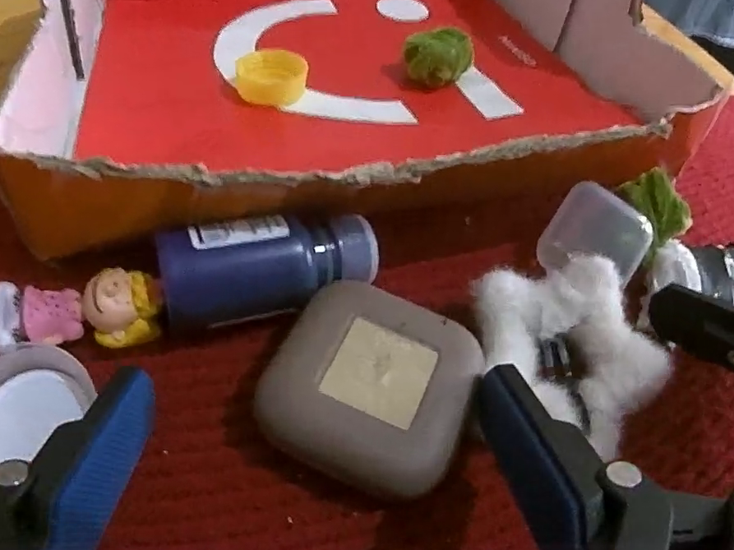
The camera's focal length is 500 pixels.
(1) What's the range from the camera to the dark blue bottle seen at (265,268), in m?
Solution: Around 0.125m
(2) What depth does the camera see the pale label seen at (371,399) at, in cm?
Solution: Around 10.8cm
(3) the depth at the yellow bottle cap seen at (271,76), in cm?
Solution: Around 20.6cm
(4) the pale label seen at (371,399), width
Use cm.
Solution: Around 2.3cm
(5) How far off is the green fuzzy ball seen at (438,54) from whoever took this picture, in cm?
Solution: Around 21.0cm
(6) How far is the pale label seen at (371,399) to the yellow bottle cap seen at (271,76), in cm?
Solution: Around 14.6cm
